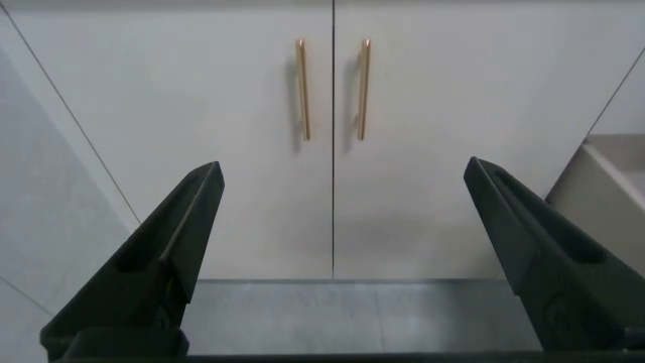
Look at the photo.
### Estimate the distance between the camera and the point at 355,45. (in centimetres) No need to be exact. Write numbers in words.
Thirty-nine centimetres

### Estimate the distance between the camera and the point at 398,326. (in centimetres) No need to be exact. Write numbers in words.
Seventy-nine centimetres

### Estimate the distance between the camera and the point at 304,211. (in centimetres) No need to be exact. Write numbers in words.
Sixty centimetres

